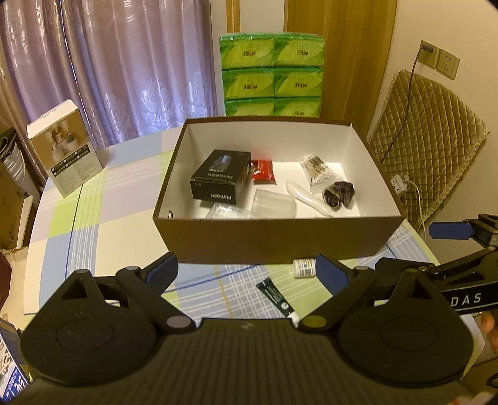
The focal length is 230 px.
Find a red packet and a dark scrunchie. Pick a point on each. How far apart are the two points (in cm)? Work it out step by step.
Red packet: pixel (263, 170), depth ~ 46.3 cm
Dark scrunchie: pixel (337, 194), depth ~ 40.0 cm
Gap in the image plane ~ 13.9 cm
Depth gap = 46.3 - 40.0 = 6.3 cm
Distance = sqrt(gap in the image plane**2 + depth gap**2) = sqrt(13.9**2 + 6.3**2) = 15.3 cm
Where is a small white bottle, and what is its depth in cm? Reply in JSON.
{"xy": [303, 268], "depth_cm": 32.5}
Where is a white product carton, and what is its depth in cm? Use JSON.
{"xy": [65, 153], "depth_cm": 39.2}
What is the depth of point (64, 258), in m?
0.339
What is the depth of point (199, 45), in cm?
110.4
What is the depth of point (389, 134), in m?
0.773
